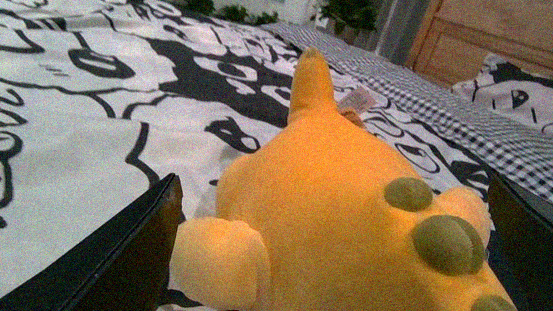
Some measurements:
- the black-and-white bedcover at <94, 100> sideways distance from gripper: 235 mm left
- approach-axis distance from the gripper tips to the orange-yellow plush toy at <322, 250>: 26 mm
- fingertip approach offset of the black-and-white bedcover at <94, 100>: 277 mm
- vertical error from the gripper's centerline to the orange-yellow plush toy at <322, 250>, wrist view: 58 mm down
